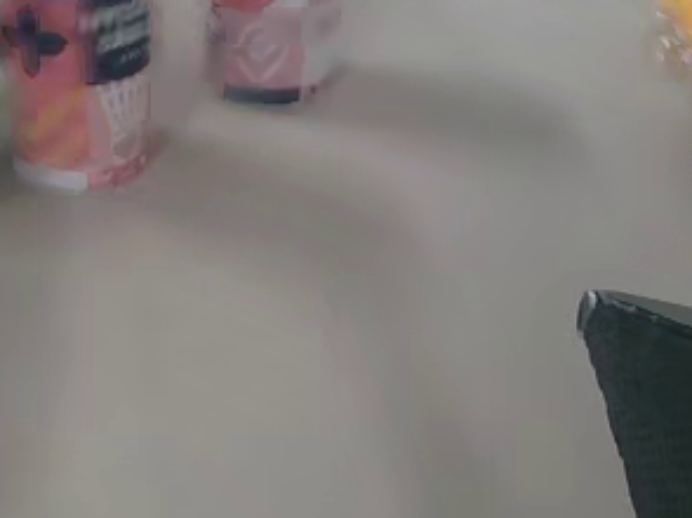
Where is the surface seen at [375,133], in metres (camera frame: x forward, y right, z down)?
(0.457, 0.013, -0.061)

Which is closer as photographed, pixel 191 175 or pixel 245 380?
pixel 245 380

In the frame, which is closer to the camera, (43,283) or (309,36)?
(43,283)

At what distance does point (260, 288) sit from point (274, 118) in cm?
12.9

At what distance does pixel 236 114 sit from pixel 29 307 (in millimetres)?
165

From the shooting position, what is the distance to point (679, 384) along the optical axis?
91mm

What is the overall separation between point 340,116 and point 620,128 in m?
0.14

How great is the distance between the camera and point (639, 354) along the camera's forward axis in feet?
0.32

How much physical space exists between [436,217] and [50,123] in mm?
170

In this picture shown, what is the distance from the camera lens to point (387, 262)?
1.251 feet

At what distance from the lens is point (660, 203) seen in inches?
17.11

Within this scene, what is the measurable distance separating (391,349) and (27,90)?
0.18 metres

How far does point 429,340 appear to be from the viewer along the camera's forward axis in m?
0.35

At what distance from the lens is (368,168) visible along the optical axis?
1.424ft

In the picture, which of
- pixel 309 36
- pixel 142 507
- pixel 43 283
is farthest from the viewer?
pixel 309 36

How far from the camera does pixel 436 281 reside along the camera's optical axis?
37.5 cm

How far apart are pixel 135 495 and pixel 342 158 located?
208 mm

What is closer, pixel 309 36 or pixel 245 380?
pixel 245 380

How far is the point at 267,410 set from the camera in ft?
1.02

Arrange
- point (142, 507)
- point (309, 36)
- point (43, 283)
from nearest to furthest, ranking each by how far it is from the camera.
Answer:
point (142, 507) → point (43, 283) → point (309, 36)

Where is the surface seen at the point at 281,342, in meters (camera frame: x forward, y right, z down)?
(0.339, -0.024, 0.030)

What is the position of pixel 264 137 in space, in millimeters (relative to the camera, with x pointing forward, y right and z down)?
(446, -39, -58)

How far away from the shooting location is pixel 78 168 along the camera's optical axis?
397 mm
